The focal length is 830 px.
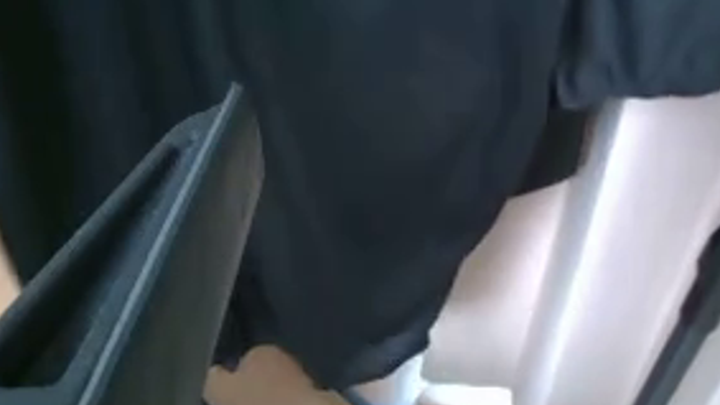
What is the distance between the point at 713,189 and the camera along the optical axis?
2.295ft

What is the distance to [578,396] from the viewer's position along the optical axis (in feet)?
3.38

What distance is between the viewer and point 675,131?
2.190ft

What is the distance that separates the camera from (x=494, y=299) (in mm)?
1059
